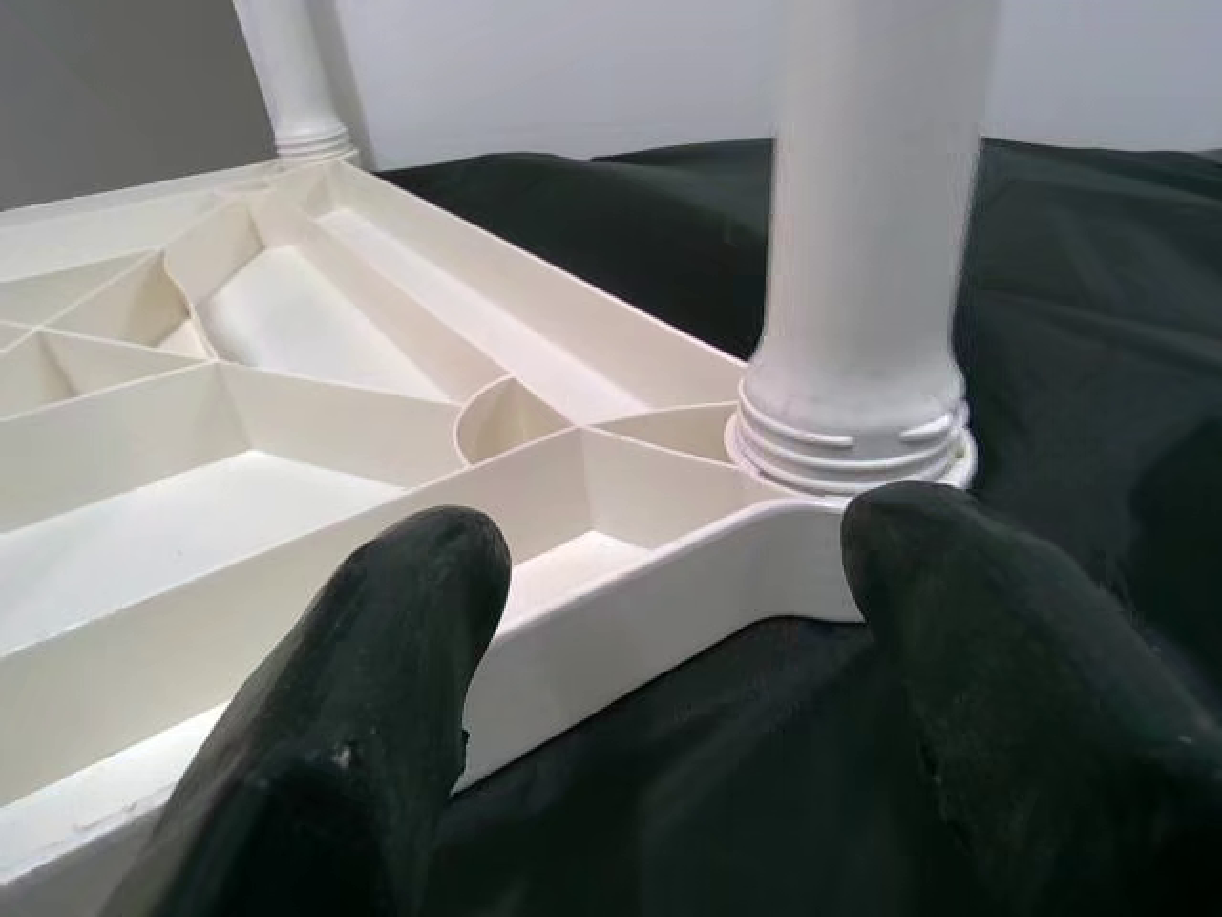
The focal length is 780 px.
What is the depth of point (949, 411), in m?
0.17
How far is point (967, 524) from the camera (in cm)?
8.0
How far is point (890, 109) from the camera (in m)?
0.13
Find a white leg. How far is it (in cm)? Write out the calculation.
Location: (291, 65)
Edges: (261, 88), (323, 69)
Size in pixels = √((323 − 261)² + (88 − 69)²) = 65 px
Real size ≈ 4.5 cm
Distance = focal length × real size ÷ size in pixels = 780 × 4.5 ÷ 65 = 54.0 cm
